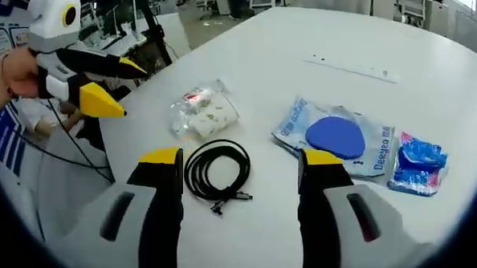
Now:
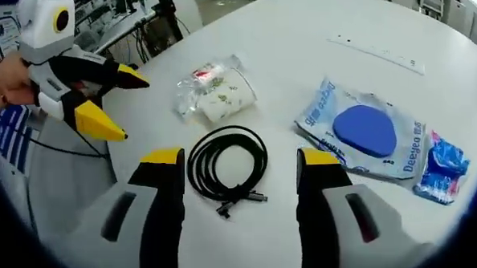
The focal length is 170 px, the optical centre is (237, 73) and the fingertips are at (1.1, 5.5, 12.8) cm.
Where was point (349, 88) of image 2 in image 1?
[321, 103]
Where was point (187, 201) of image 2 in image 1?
[185, 202]
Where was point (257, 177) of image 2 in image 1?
[242, 180]
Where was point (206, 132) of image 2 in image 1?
[198, 146]
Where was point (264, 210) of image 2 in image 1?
[250, 207]
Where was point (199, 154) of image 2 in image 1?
[194, 163]
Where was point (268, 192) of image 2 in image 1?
[252, 192]
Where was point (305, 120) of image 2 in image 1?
[280, 132]
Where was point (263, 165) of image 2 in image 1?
[247, 170]
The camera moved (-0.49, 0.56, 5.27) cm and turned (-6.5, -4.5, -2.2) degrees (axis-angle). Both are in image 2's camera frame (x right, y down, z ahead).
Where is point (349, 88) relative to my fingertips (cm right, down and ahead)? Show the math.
Match in image 1: (321, 103)
Lens distortion: too large to triangulate
Depth by eye ≈ 24.4 cm
Right of the camera ≈ 19.3 cm
Down from the camera ≈ 2.6 cm
From the fingertips = (right, down, depth) - fingertips = (19.3, 2.6, 24.4) - (1.1, 5.5, 12.8) = (18.2, -2.9, 11.6) cm
Would the fingertips close on that exact spot? no
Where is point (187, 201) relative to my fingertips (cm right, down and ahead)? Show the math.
Match in image 1: (185, 202)
Lens distortion: too large to triangulate
Depth by eye ≈ 17.7 cm
Right of the camera ≈ -6.9 cm
Down from the camera ≈ 17.7 cm
From the fingertips = (right, down, depth) - fingertips = (-6.9, 17.7, 17.7) - (1.1, 5.5, 12.8) = (-8.0, 12.2, 4.9) cm
Would the fingertips close on that exact spot? no
